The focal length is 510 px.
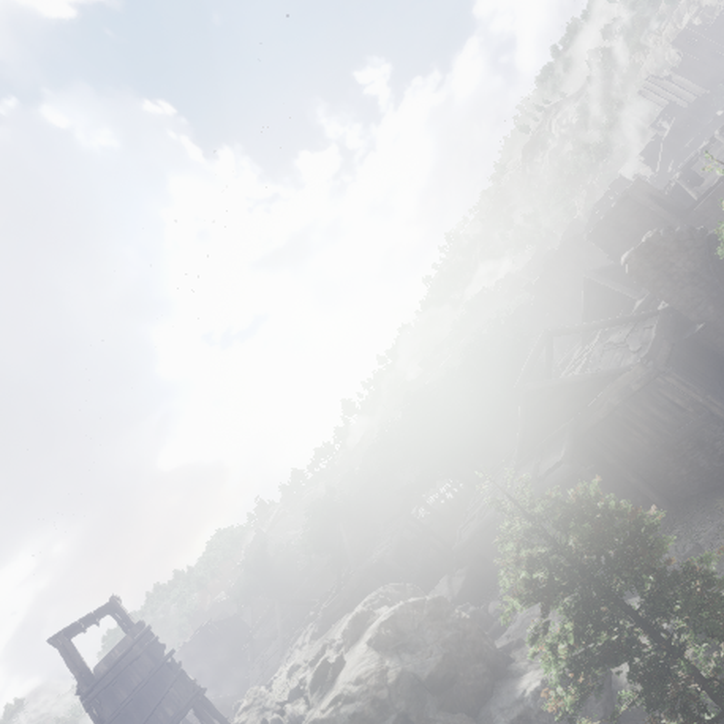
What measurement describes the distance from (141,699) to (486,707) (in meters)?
15.0

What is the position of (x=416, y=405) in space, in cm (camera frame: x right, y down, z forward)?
(534, 417, 5247)

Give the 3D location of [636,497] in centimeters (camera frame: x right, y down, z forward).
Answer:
(1209, 586, 2422)

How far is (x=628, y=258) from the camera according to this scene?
22.6 m

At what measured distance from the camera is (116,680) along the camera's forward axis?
72.7 feet

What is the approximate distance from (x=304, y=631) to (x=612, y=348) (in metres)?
31.0

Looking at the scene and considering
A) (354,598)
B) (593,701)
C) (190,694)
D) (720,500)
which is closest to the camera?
(593,701)

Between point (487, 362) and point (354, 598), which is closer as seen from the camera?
point (354, 598)

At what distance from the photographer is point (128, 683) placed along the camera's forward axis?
73.2 feet

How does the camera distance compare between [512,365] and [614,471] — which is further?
[512,365]

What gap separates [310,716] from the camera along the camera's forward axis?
1637 cm

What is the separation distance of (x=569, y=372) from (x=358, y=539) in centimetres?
2230

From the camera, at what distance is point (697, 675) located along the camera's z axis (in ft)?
33.9

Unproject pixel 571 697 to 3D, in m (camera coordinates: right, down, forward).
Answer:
(3.77, 6.07, 10.22)

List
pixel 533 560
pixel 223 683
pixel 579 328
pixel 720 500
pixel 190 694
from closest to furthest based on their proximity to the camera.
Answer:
pixel 533 560
pixel 720 500
pixel 190 694
pixel 579 328
pixel 223 683

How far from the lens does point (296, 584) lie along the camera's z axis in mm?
75372

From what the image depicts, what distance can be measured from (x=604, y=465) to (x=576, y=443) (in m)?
1.44

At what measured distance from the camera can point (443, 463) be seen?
51.4m

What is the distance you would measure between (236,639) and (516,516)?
82.1 meters

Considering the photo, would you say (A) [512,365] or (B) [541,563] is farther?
(A) [512,365]

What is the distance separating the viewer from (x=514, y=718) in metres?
14.7

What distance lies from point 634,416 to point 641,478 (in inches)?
117

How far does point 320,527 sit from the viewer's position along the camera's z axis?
190 ft
